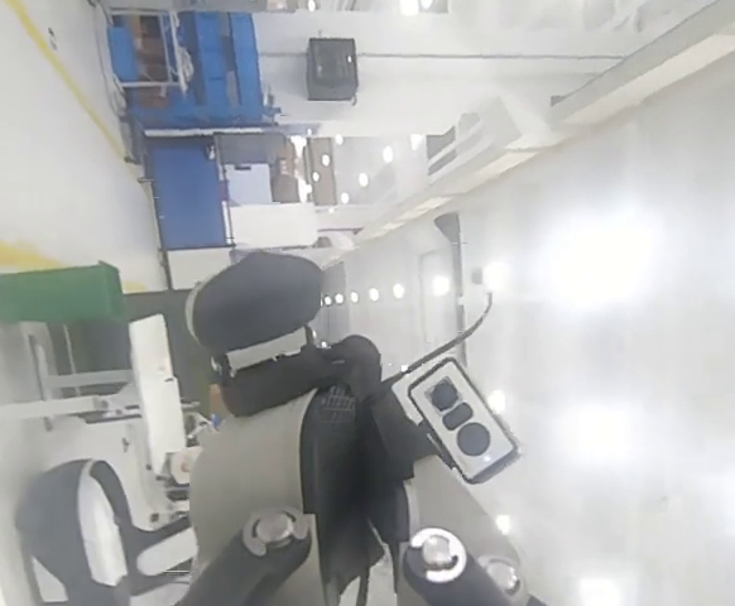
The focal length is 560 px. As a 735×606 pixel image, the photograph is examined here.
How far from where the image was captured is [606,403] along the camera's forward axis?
5.044 metres

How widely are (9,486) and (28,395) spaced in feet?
1.619

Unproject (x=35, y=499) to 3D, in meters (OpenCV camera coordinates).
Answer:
(-1.347, 0.814, 2.181)

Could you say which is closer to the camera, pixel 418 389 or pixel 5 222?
pixel 418 389

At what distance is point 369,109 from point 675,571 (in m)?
5.028

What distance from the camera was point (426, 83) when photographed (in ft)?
19.116

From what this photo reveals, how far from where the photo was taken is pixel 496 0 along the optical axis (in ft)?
19.855

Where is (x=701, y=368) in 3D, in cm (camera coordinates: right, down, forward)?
(256.2, 54.4, 427.7)

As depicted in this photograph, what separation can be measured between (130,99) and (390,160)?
310.7 centimetres

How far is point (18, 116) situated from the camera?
3.260 meters

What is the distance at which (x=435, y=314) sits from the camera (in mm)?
7554

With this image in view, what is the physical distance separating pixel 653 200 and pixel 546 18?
1.888 m

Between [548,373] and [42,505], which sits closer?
[42,505]

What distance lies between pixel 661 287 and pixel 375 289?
4.184 meters

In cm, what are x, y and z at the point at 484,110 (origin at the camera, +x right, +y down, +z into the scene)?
(114.9, -177.5, 598.4)

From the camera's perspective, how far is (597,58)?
5406 millimetres

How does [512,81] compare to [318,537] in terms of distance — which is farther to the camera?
[512,81]

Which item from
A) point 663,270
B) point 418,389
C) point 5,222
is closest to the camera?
point 418,389

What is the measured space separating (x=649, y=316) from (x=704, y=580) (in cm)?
216.0

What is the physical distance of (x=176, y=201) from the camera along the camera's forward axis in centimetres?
651.8

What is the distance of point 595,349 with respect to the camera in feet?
17.097

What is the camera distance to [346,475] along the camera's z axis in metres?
0.114

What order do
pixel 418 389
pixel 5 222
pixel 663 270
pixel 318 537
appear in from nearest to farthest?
pixel 318 537
pixel 418 389
pixel 5 222
pixel 663 270
